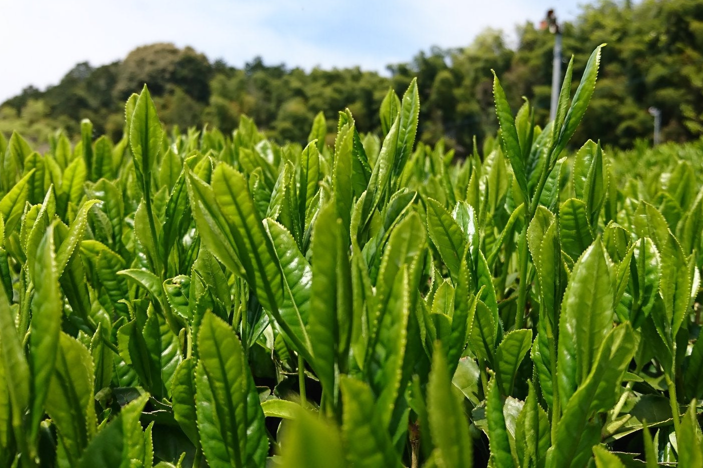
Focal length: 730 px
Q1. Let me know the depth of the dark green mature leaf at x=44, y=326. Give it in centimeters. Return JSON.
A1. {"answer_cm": 20.4}

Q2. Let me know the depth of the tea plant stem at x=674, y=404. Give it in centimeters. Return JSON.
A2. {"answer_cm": 22.0}

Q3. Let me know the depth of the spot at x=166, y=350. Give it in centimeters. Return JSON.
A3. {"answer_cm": 22.7}

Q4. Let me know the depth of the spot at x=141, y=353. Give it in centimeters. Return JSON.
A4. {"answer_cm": 22.6}

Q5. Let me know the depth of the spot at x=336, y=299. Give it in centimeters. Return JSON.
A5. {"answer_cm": 20.5}

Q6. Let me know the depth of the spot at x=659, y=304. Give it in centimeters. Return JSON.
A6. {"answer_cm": 23.1}

